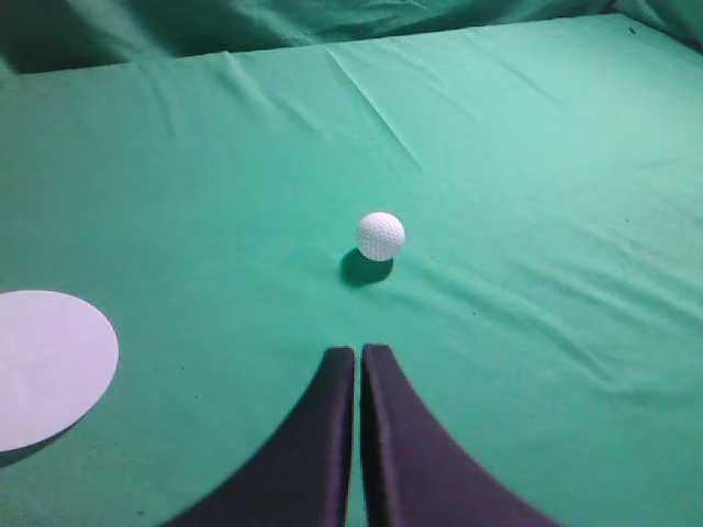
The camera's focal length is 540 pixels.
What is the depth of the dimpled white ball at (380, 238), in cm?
42.8
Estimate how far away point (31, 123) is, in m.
0.538
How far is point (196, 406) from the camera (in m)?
0.340
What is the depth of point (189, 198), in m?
0.479
